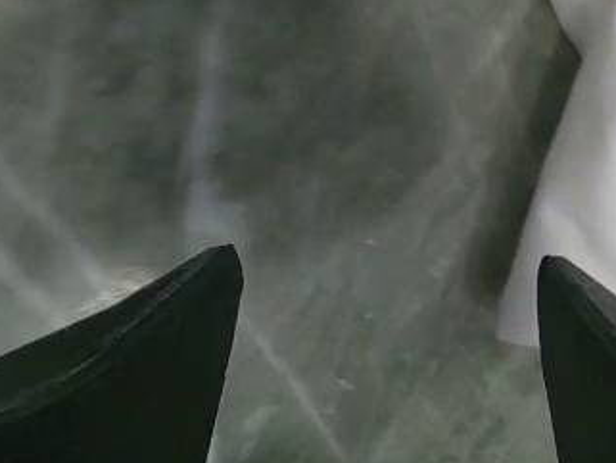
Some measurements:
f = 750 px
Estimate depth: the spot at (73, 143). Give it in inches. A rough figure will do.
6 in
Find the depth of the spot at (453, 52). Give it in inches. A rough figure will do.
7 in
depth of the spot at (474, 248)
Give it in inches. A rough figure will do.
8 in
